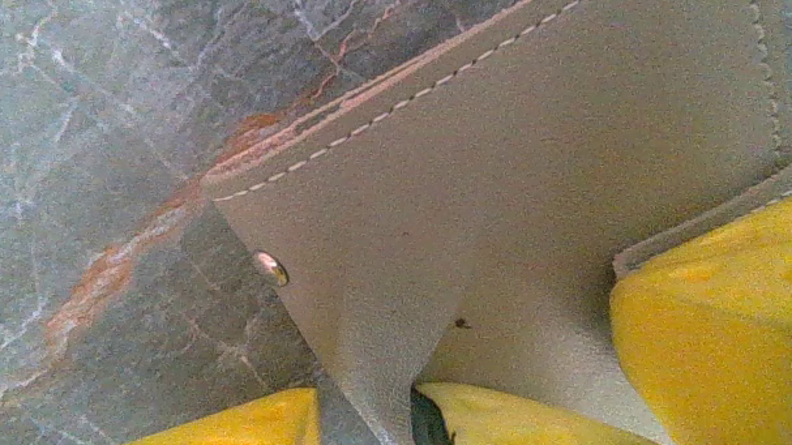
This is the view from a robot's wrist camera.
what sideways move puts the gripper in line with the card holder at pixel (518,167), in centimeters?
2.0 cm right
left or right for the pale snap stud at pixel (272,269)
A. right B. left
B
